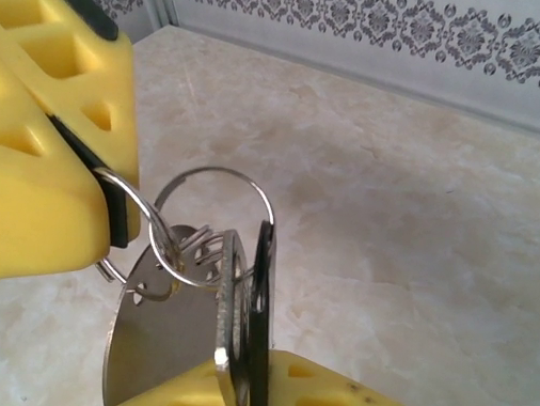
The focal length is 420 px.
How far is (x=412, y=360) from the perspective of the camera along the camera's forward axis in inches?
12.62

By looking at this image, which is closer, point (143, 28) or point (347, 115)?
point (347, 115)

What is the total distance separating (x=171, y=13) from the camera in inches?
32.27

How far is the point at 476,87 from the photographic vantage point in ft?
1.712

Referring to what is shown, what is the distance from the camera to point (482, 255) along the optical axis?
377mm

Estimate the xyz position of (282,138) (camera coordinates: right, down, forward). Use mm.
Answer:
(15, -79, 523)

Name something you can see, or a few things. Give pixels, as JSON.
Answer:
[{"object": "keys", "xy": [259, 286]}]

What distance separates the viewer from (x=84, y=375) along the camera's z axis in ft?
1.112

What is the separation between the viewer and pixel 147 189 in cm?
48.8

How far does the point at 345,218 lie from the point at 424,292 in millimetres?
105

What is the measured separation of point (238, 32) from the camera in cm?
74.0

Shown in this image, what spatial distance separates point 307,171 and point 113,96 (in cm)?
41.3

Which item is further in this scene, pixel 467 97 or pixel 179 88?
pixel 179 88

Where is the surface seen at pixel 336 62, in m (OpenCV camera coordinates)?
(0.100, -0.210, 0.639)

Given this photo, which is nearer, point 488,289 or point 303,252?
point 488,289

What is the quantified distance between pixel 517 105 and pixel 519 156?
0.278 feet

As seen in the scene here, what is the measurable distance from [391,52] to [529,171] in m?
0.239

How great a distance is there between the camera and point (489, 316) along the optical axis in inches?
13.28
